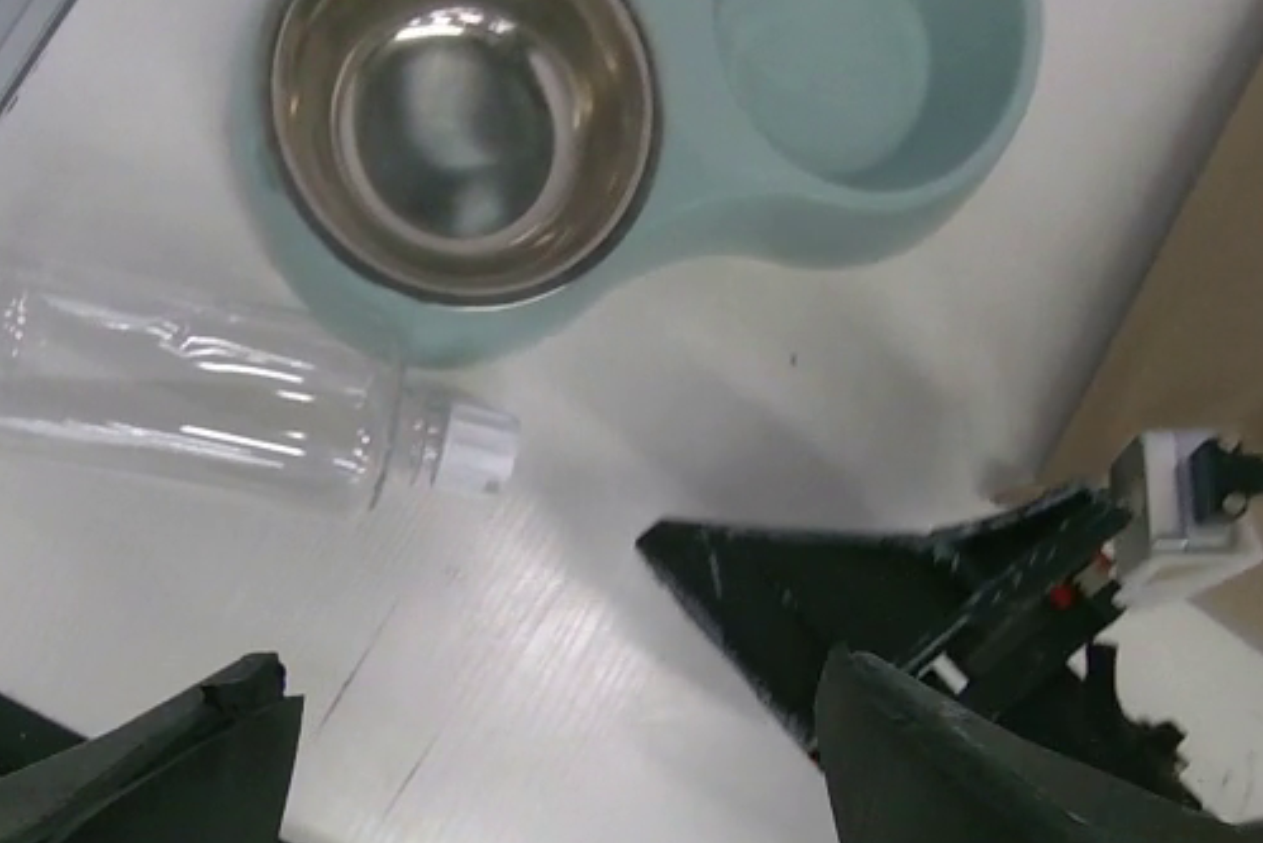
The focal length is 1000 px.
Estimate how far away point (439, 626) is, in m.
0.39
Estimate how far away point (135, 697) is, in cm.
37.1
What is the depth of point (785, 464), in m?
0.41
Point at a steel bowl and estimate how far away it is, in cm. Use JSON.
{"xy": [466, 97], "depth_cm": 35.6}
